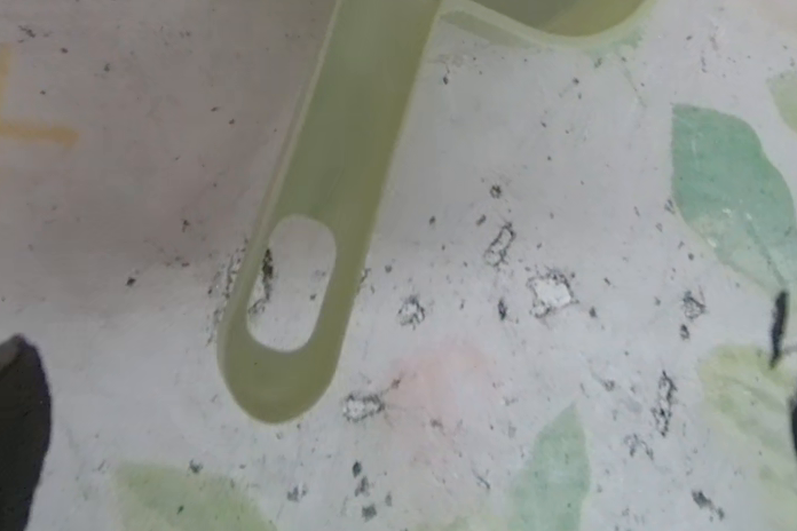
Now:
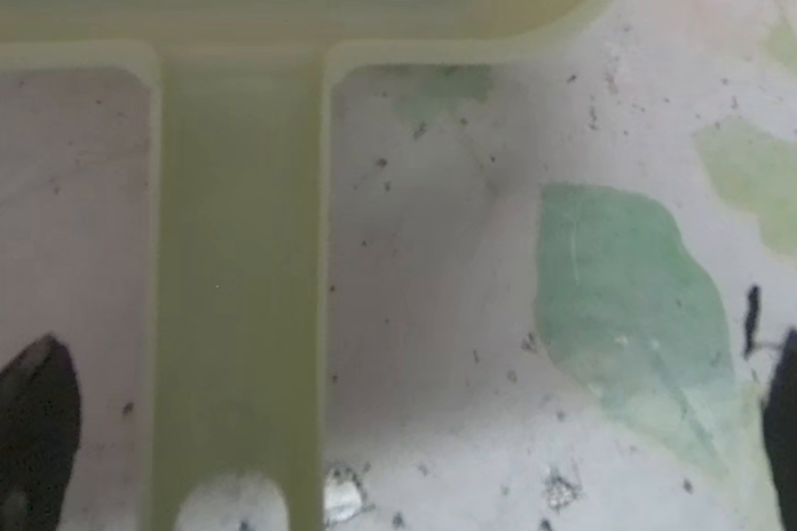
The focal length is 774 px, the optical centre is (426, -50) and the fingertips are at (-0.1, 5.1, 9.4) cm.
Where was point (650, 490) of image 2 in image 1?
[750, 314]
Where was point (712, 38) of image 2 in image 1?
[776, 19]
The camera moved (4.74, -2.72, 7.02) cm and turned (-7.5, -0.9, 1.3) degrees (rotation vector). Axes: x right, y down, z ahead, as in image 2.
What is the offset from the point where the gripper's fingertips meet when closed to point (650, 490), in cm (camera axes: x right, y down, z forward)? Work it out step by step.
Match in image 1: (750, 314)
Lens distortion: small
Corrected for the turn = (750, 314) rotated by (7.5, 0.9, -1.3) degrees = (755, 192)
Parallax in y = 192 - 490 = -298 px
Pixels from centre = 192 - (-50) = 242 px
Depth = (focal length * move down - pixels from centre * move ahead) / parallax = (774 * (-2.72) - 242 * 7.02) / (-298) = (-2105.28 - 1698.84) / (-298) = -3804.12 / (-298) = 12.8 cm
Right of the camera ~ 3.7 cm
Down from the camera ~ 8.4 cm
Offset = (right, down, depth) - fingertips = (3.7, 8.4, 12.8) - (-0.1, 5.1, 9.4) = (3.8, 3.3, 3.4) cm
If I closed now, would that point be between the fingertips? no
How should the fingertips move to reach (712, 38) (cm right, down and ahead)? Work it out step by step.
Match in image 1: (776, 19)
Lens distortion: small
Corrected for the turn = (776, 19) rotated by (7.5, 0.9, -1.3) degrees = (790, -91)
Parallax in y = -91 - 38 = -129 px
Pixels from centre = -91 - (-50) = -41 px
Depth = (focal length * move down - pixels from centre * move ahead) / parallax = (774 * (-2.72) - (-41) * 7.02) / (-129) = (-2105.28 - (-287.82)) / (-129) = -1817.46 / (-129) = 14.1 cm
Right of the camera = (x - centre x) * depth / focal length = (712 - 426) * 14.1 / 774 = 5.2 cm
Down from the camera = (y - centre y) * depth / focal length = (38 - (-50)) * 14.1 / 774 = 1.6 cm
Offset = (right, down, depth) - fingertips = (5.2, 1.6, 14.1) - (-0.1, 5.1, 9.4) = (5.3, -3.5, 4.7) cm
If I closed now, would that point be between the fingertips? no
